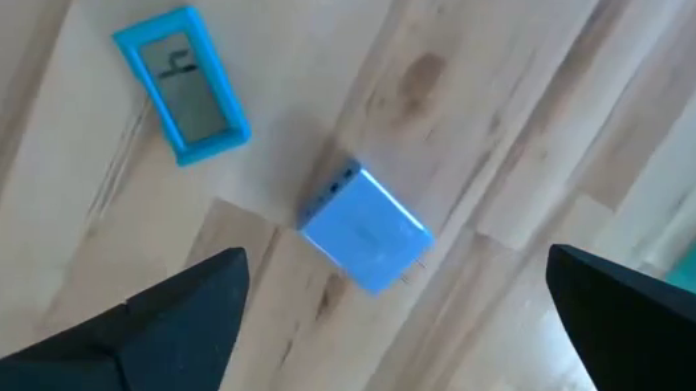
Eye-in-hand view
Q1. Need depth of the spot at pixel 293,163 from the camera. Report lengths in cm.
A1. 22.4 cm.

Q2. In the actual world, the spot at pixel 442,65 is how far from the spot at pixel 293,163 (cm)?
A2. 9.2 cm.

Q3. What's the z-distance of the spot at pixel 520,350 from the camera (cm)?
A3. 28.8 cm.

Q4. What distance separates the spot at pixel 173,161 from the camera (cm)?
A4. 21.5 cm.

Q5. How much distance lies between the spot at pixel 297,108 and the spot at pixel 520,350, point to point (cm)?
A5. 21.8 cm.

Q6. So how far is the spot at pixel 180,167 from the spot at pixel 553,125 (cm)?
A6. 20.2 cm.

Q7. What depth does the camera see the spot at pixel 180,167 at (cm)?
A7. 21.7 cm.

Q8. What's the distance from my viewpoint to the spot at pixel 442,65 (cm)?
A8. 21.8 cm.

